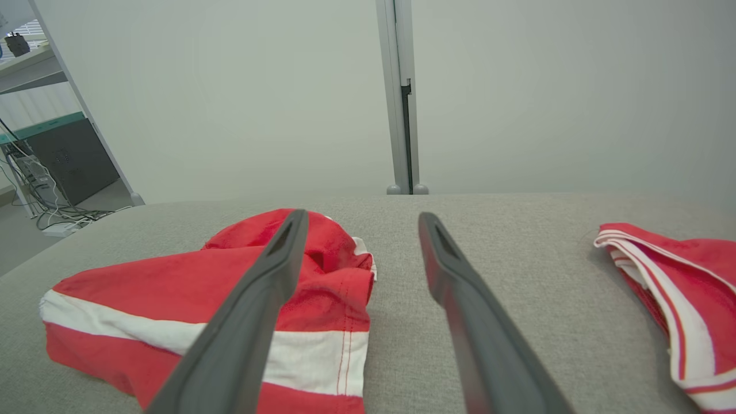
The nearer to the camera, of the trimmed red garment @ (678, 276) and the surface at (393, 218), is the trimmed red garment @ (678, 276).
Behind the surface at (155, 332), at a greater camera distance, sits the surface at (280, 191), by 64.6 centimeters.
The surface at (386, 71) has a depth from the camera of 62.5 centimeters.
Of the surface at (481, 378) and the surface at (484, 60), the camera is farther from the surface at (484, 60).
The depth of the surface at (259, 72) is 68.9 centimeters.
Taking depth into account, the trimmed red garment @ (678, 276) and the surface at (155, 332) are 41.0 centimeters apart.
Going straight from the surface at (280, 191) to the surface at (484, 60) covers 62.8 centimeters.
